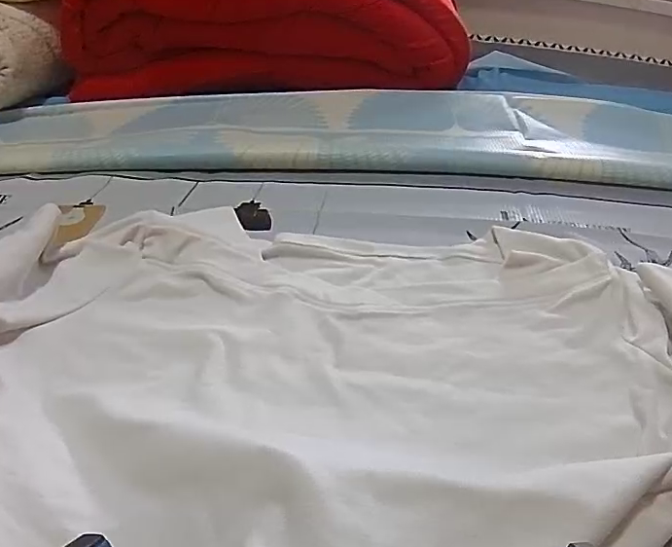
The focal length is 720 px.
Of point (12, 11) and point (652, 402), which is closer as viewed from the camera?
point (652, 402)

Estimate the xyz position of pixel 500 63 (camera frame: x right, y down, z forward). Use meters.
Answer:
(0.250, -0.327, 1.076)

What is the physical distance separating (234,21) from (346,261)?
1.670 ft

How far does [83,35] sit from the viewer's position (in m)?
0.95

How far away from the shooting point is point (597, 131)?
0.86 metres

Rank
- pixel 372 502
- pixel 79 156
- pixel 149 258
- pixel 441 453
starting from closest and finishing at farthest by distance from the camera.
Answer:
pixel 372 502 < pixel 441 453 < pixel 149 258 < pixel 79 156

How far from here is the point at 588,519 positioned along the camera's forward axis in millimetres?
282

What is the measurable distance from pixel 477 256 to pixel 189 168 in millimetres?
335

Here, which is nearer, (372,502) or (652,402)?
(372,502)

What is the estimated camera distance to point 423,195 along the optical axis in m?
0.69

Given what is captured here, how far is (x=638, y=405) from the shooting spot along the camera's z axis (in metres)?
0.39

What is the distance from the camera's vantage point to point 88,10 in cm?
92.3

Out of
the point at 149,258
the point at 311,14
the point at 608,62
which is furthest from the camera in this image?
the point at 608,62

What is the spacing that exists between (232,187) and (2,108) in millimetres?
499

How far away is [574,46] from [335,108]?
2.294 feet

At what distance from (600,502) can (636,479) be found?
0.092 feet

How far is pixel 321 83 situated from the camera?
0.97m

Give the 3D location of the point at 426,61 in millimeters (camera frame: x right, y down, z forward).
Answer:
(118, -283, 938)

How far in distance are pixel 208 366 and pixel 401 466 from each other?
0.17 meters

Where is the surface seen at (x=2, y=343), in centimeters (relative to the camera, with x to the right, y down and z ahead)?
(-22.6, 4.2, 45.8)

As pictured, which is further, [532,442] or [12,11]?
[12,11]

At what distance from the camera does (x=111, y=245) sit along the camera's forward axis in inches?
22.05

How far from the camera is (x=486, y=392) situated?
409 millimetres
